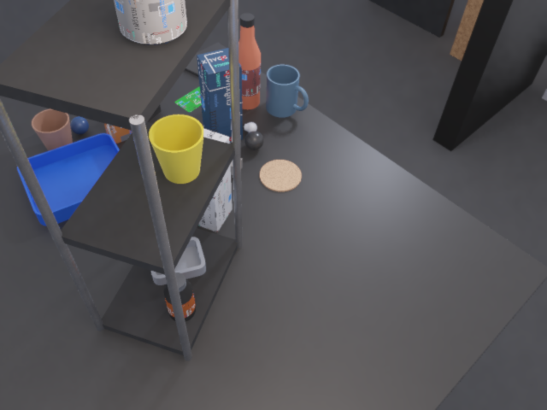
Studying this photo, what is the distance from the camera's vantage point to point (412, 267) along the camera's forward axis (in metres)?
1.034

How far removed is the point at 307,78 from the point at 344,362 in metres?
1.940

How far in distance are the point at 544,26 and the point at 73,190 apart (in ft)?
6.615

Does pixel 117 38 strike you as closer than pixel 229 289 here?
Yes

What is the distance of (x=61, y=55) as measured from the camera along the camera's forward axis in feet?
1.806

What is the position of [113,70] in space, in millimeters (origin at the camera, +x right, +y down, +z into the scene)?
(-160, -135, 538)

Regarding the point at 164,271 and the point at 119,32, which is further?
the point at 164,271

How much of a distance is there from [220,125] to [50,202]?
1.274 feet

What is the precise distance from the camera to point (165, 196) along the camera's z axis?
771mm

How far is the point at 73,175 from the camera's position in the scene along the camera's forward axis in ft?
3.768

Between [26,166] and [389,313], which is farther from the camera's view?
[389,313]

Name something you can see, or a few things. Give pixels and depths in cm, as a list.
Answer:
- ball (254, 140): 118.7 cm

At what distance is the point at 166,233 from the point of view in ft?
2.058

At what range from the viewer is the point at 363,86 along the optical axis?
2.607 metres

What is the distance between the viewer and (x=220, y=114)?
3.778ft

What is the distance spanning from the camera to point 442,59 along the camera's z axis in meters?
2.769

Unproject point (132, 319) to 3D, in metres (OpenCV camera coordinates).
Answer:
(-0.242, 0.198, 0.927)

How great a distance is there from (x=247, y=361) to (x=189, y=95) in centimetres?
70.4
